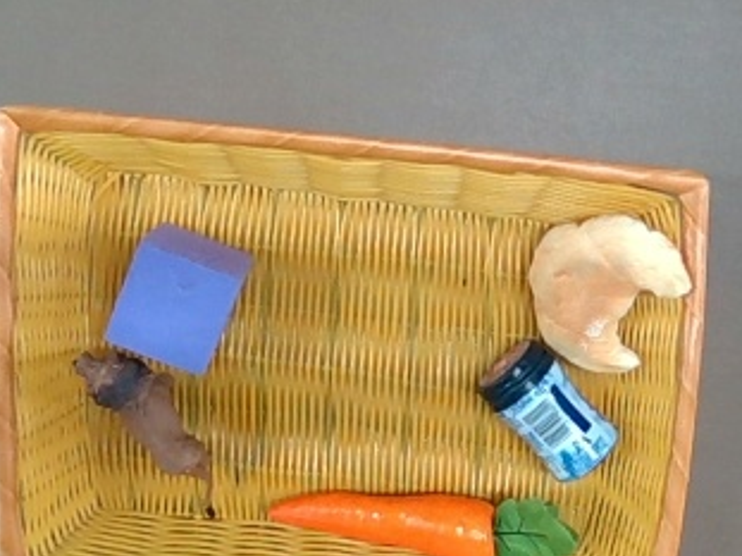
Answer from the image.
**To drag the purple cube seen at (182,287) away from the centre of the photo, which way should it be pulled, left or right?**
left

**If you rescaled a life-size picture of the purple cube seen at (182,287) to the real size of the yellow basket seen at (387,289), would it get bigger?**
yes

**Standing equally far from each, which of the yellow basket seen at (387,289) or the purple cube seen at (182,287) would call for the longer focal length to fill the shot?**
the purple cube

